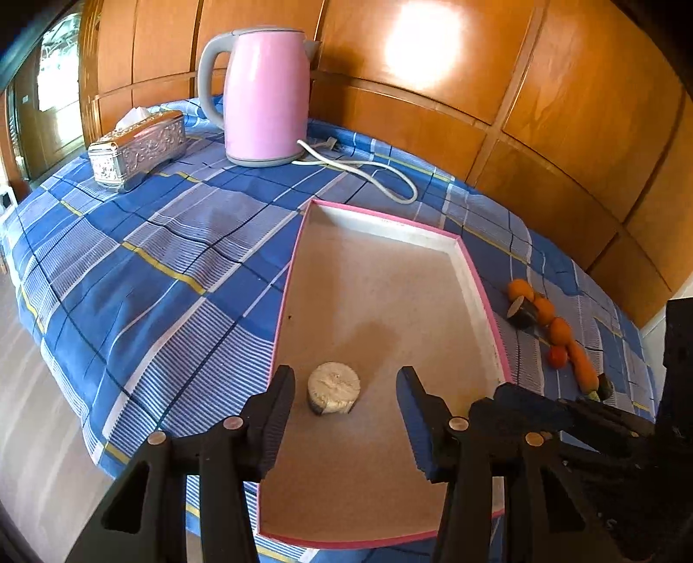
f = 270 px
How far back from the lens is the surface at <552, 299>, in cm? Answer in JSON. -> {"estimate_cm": 33.5}
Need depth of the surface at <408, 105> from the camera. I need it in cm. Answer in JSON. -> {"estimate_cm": 39.8}
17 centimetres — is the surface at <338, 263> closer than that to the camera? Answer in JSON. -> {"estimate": false}
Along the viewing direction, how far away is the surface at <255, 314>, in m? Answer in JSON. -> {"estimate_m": 0.213}
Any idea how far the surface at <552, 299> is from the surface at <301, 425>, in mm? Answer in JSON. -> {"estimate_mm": 413}
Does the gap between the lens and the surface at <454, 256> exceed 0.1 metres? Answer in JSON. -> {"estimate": true}
